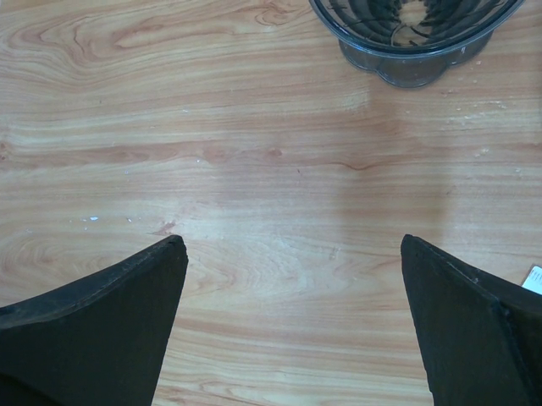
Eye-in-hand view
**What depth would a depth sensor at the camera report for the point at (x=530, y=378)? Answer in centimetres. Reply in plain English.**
6.5 centimeters from the camera.

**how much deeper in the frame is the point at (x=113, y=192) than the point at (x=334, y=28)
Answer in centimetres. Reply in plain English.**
15.3 centimeters behind.

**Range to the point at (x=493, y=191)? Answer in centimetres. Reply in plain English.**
I'd say 21.5 centimeters.

